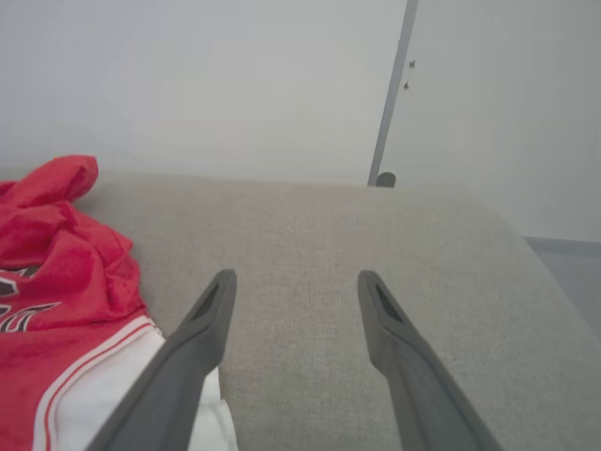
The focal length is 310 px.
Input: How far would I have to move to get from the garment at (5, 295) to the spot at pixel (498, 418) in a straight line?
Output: ~0.378 meters
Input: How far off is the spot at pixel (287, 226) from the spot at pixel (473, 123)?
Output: Just about 0.492 meters.
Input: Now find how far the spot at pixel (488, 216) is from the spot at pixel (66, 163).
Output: Roughly 0.520 meters in a straight line.
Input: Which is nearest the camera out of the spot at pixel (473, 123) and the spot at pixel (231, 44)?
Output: It's the spot at pixel (231, 44).
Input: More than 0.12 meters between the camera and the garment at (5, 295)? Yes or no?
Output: Yes.
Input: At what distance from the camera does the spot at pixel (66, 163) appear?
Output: Around 0.312 meters.
